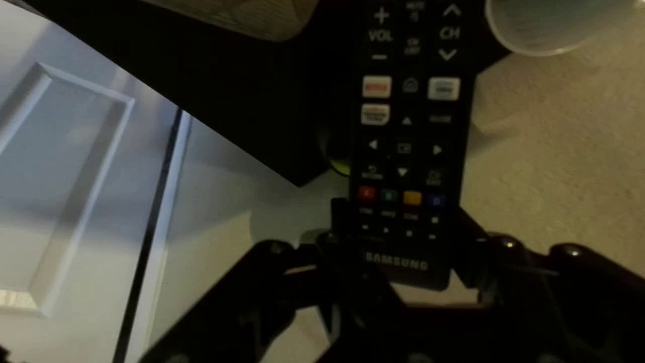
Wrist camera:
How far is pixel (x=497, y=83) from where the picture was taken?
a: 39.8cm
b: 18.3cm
a
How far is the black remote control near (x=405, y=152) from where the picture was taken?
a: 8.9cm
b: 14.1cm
b
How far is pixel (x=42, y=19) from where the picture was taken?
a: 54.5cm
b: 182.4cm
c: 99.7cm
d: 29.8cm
c
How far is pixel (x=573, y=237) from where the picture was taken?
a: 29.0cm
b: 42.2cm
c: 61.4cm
a
